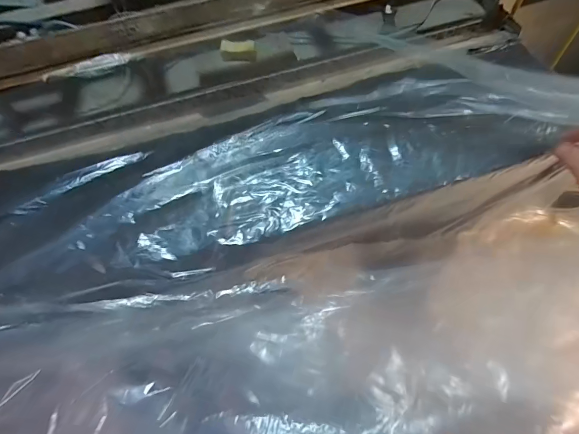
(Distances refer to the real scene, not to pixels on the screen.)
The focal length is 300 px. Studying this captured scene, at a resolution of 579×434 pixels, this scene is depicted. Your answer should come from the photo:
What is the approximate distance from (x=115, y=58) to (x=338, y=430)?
0.470 meters

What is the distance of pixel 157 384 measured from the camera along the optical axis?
423mm

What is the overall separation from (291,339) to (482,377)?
0.223 metres

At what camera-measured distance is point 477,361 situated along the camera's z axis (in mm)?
360

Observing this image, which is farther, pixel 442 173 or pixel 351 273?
pixel 351 273

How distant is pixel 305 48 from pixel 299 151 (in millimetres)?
213

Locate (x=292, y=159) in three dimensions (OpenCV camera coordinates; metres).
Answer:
(0.003, -0.072, 0.378)

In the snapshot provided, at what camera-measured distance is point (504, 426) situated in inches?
12.09

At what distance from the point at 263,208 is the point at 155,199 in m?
0.125

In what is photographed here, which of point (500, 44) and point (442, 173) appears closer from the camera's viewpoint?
point (442, 173)

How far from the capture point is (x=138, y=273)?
0.331 meters

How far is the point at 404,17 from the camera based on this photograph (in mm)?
503

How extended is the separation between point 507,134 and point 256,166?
0.320 m

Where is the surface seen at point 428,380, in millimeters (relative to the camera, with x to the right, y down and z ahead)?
(164, 193, 357)

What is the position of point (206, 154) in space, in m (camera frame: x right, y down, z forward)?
(-0.104, -0.079, 0.382)

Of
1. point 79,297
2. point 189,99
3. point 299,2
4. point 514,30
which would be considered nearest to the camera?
point 79,297

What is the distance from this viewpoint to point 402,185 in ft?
1.199

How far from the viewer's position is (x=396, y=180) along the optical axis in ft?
1.210

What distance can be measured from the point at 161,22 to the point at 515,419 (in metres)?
0.574

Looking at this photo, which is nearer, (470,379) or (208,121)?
(470,379)

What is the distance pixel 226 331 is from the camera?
41.5 centimetres

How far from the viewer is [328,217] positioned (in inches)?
14.07

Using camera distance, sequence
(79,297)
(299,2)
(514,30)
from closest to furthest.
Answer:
(79,297) → (299,2) → (514,30)
